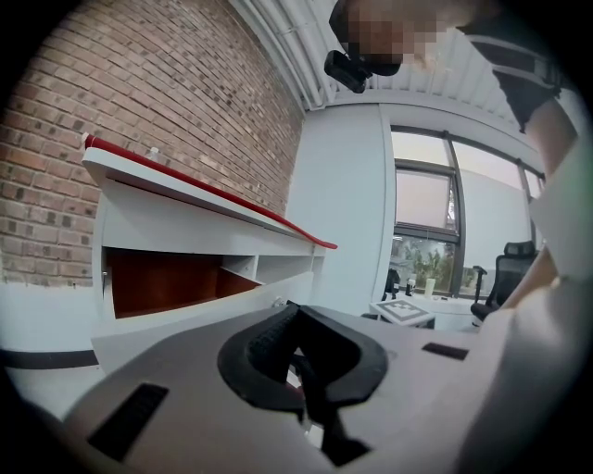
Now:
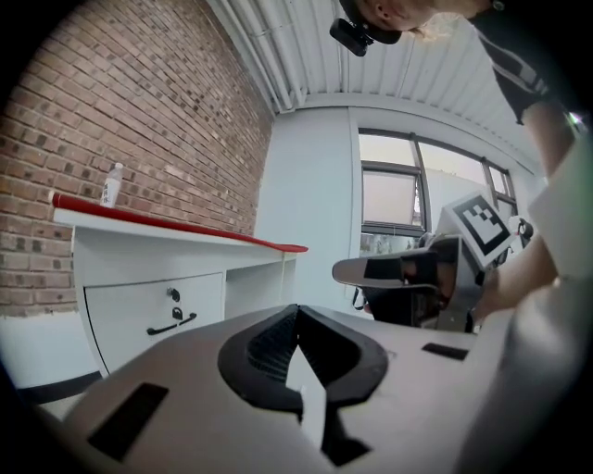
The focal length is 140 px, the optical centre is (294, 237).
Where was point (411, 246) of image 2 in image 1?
[441, 253]
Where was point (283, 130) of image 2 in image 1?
[314, 127]
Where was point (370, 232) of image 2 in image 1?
[402, 235]
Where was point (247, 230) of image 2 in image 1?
hidden
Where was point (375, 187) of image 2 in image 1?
[409, 187]
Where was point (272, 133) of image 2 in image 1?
[303, 131]
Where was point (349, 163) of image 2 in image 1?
[381, 162]
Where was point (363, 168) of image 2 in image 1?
[396, 167]
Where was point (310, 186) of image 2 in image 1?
[342, 183]
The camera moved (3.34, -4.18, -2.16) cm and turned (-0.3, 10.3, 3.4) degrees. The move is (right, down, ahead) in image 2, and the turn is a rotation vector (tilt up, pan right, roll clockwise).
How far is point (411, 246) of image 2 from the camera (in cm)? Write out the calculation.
In image 1: (441, 253)
Lens distortion: too large to triangulate
Depth by eye ≈ 142.8 cm
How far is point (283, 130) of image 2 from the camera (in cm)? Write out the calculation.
In image 1: (314, 127)
Lens distortion: too large to triangulate
Depth by eye ≈ 163.7 cm
